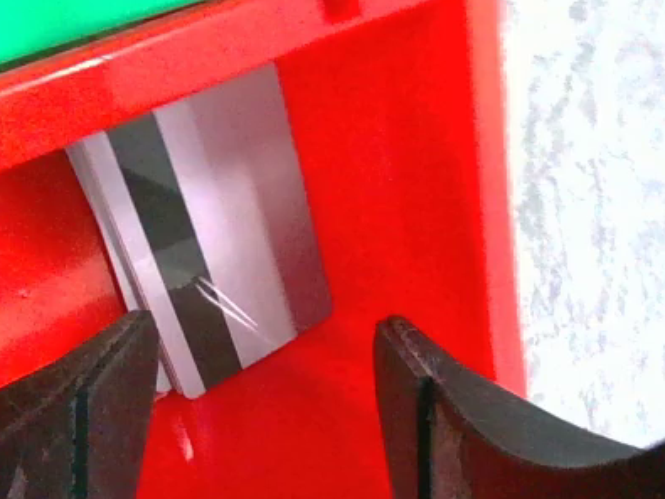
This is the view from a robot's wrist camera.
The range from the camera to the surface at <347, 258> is 0.187m.
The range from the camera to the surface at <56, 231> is 0.158m.
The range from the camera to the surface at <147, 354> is 0.140m.
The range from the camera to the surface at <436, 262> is 0.153m.
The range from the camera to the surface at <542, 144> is 0.265m.
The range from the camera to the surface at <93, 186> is 0.157m.
